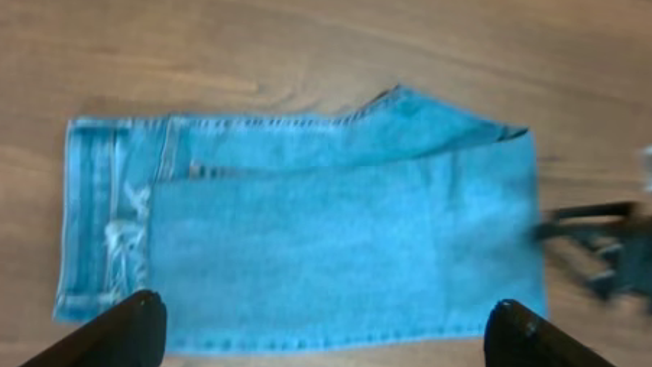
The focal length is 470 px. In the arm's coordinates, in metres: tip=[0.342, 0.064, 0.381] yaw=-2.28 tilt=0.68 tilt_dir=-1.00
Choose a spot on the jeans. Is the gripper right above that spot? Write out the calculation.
Jeans: at (323, 233)
Where the gripper would land: (238, 256)
Offset right in the image: about 0.083 m
Offset up in the image: about 0.023 m
Image right, in the arm's axes = (cos(yaw), sin(yaw)) = (cos(-2.28), sin(-2.28)) = (-0.651, -0.759)
Image up, in the arm's axes = (-sin(yaw), cos(yaw)) = (0.759, -0.651)
Move = offset right * image right + offset up * image up = 0.083 * (-0.651, -0.759) + 0.023 * (0.759, -0.651) = (-0.037, -0.078) m
New position = tip + move = (0.342, 0.064) + (-0.037, -0.078) = (0.305, -0.014) m
Distance to move = sqrt((-0.037)^2 + (-0.078)^2) = 0.086 m
Lined up (within 0.02 m)? 0.086 >= 0.02, so no
